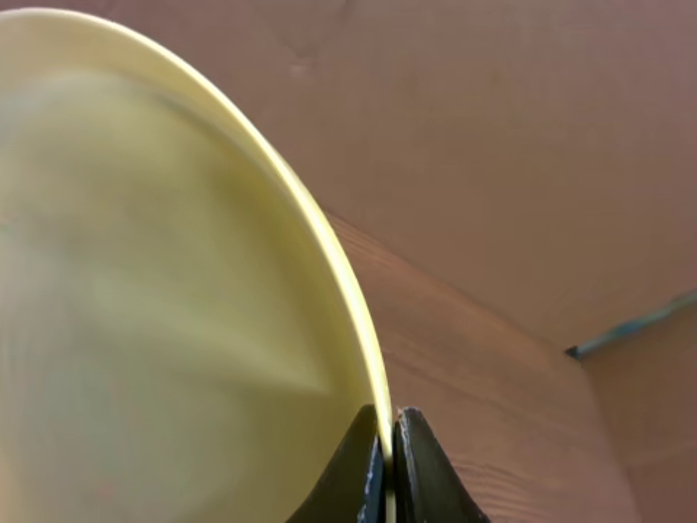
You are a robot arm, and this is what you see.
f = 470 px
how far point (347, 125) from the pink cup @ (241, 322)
Not in view.
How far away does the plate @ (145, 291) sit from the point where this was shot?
12.6cm.
